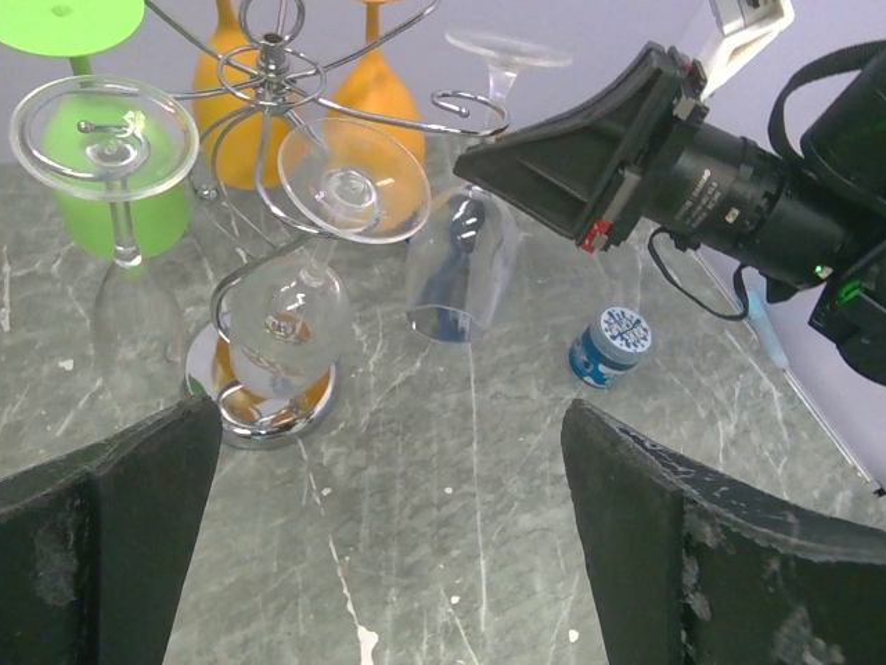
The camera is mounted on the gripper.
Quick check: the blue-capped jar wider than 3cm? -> Yes
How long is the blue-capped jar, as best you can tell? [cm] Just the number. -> 9.0
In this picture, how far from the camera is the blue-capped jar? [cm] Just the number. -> 61.0
